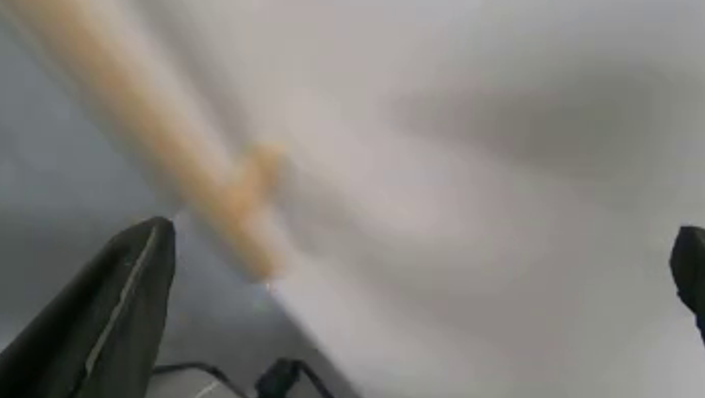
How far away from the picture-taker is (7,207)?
77.5cm

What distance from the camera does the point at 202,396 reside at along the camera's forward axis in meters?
0.585

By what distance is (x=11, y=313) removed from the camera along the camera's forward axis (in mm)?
846

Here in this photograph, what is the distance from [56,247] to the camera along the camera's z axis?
850 mm

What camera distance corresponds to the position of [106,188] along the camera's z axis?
2.843 ft

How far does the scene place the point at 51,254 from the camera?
0.850 meters

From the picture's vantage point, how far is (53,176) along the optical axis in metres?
0.801

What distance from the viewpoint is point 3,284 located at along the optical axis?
81.8 cm
